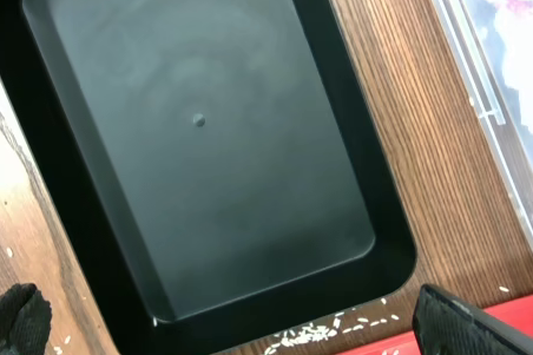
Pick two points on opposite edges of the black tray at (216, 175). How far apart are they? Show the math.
Real size ~ 19.3 cm
Edges: (42, 173), (349, 64)
Size in pixels = sqrt((349 - 42)**2 + (173 - 64)**2) = 326 px
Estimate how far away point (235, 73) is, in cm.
25.2
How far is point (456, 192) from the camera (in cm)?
25.5
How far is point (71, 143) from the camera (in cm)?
25.7
